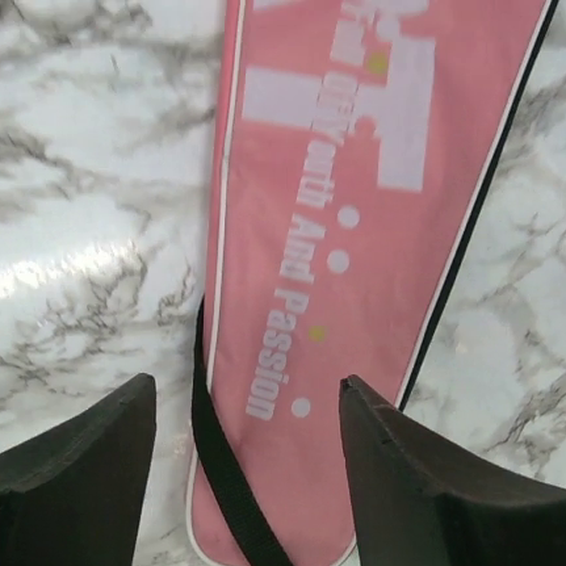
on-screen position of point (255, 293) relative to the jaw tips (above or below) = above
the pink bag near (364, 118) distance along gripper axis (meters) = 0.179
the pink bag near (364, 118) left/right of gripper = right
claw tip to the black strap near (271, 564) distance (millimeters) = 160
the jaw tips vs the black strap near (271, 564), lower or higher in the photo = higher
